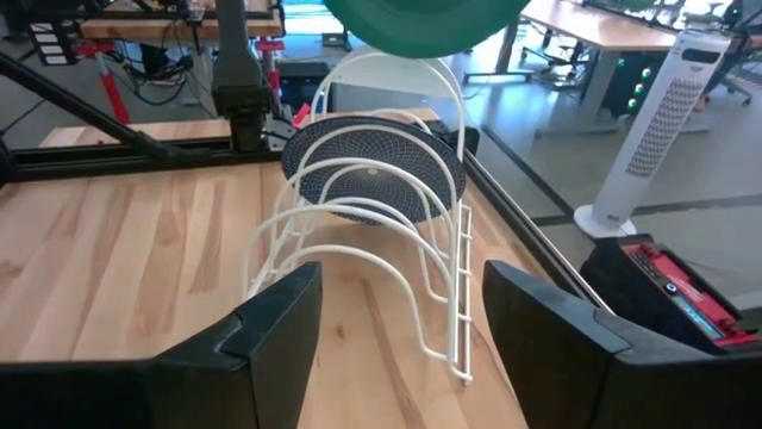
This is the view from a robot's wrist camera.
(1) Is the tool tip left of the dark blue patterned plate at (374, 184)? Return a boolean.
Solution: False
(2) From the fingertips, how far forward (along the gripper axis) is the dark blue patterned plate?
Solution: Roughly 33.7 cm
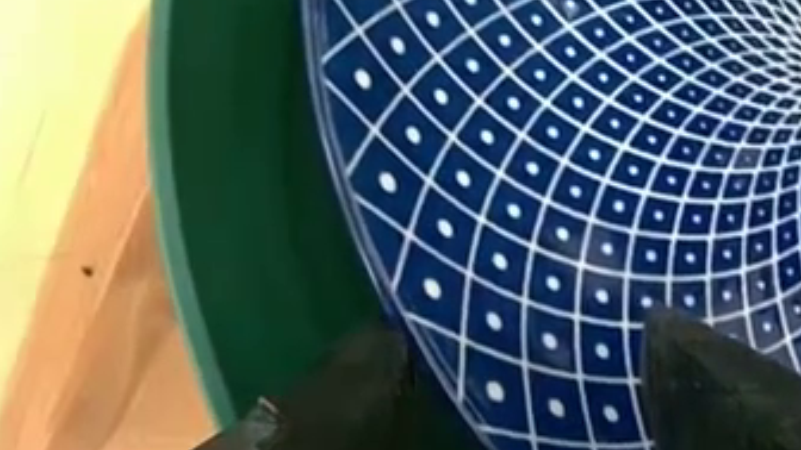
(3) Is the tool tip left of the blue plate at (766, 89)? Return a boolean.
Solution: True
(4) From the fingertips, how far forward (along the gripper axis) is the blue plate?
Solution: Roughly 5.3 cm
